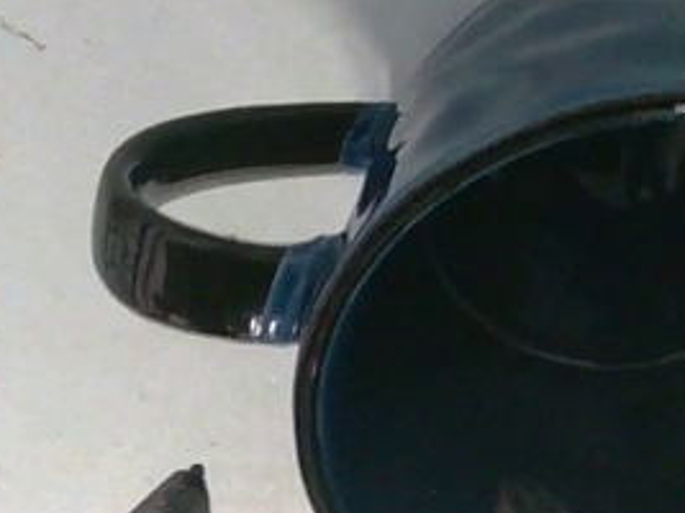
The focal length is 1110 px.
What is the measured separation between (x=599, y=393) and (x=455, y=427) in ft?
0.119

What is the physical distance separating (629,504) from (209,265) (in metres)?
0.084

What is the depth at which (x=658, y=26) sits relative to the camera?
143 millimetres

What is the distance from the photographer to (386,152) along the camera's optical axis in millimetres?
151

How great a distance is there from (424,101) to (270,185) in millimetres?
65

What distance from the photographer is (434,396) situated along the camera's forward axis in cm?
18.6

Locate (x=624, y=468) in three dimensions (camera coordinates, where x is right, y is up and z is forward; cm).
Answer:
(4.8, -3.6, 18.6)

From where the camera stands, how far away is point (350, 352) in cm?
14.4

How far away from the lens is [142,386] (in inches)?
9.67

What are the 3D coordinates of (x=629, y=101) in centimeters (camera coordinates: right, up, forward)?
(3.0, 1.6, 11.6)

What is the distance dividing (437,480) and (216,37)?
3.61 inches

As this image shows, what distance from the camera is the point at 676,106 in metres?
0.115

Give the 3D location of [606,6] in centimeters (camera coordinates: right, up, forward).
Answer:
(3.7, 3.5, 15.8)

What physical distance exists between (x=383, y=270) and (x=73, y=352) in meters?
0.087

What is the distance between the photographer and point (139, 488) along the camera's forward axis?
260 millimetres

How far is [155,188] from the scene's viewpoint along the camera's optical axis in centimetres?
15.7

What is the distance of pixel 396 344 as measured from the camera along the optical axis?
182mm

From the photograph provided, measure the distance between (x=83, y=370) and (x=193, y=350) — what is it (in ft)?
0.088
